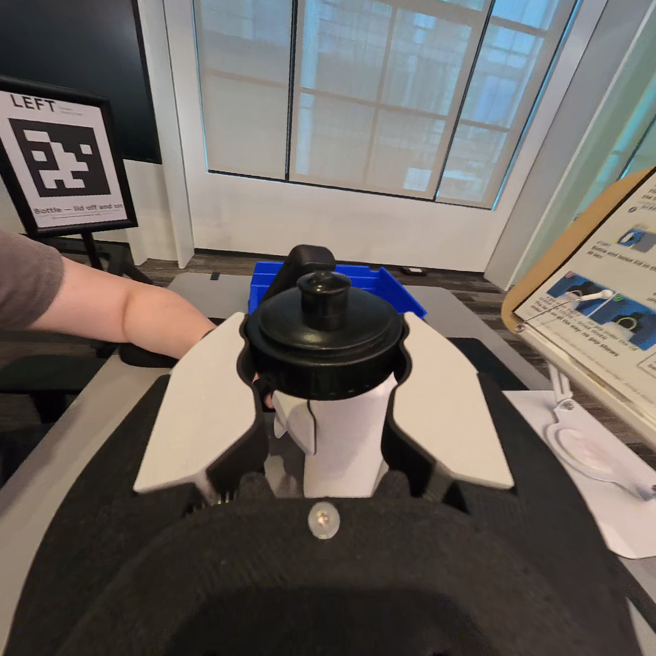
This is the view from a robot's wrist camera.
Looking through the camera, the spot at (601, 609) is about 0.043 meters away.
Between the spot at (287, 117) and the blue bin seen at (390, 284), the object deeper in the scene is the spot at (287, 117).
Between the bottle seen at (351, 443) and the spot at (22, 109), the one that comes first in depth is the bottle seen at (351, 443).
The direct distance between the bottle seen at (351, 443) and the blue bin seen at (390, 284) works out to 0.428 meters.
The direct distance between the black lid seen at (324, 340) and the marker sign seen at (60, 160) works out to 0.929 meters.
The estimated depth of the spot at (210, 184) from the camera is 2.506 meters.
